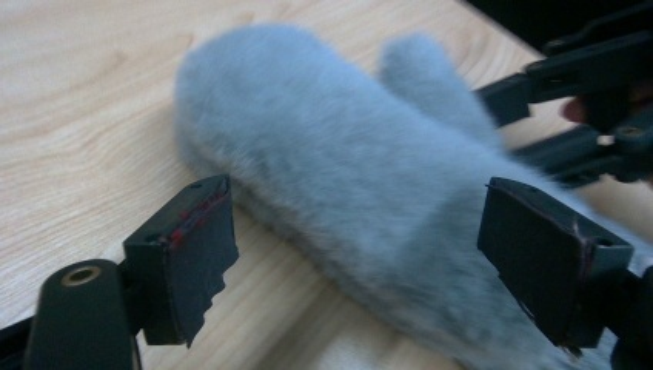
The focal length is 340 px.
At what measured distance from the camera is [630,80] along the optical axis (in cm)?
15.2

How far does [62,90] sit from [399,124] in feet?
0.53

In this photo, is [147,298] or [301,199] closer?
[147,298]

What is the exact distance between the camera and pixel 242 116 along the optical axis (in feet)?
0.39

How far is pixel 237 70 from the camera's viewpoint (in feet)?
0.40

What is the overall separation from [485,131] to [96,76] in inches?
7.43

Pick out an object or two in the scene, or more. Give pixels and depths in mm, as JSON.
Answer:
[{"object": "mitten", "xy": [347, 178], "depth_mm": 118}]

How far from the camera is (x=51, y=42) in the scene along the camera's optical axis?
0.569ft

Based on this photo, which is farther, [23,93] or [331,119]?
[23,93]

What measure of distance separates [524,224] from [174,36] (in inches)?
8.30

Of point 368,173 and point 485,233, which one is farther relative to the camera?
point 368,173

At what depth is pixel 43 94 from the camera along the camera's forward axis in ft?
0.51

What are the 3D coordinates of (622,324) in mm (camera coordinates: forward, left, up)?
(60, -54, -25)

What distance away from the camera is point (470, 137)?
0.426 ft

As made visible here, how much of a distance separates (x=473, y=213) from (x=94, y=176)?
15.0 cm

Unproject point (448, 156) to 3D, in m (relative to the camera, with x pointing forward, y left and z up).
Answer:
(0.117, -0.043, 0.010)

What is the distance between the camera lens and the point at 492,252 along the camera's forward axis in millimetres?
89

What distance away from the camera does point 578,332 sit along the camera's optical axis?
0.07 m
